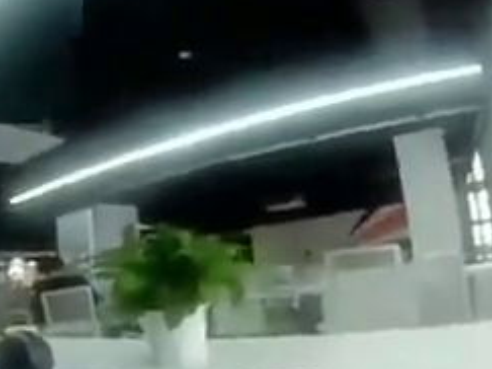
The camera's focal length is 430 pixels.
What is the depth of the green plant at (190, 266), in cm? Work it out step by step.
Real size ≈ 29.1 cm
Opposite edges: (112, 297), (237, 248)
Size in pixels = √((237 - 112)² + (297 - 248)²) = 134 px
Depth = focal length × real size / size in pixels = 430 × 29.1 / 134 = 93.4 cm
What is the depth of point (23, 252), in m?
5.284
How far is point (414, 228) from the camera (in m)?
4.234
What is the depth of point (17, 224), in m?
5.330
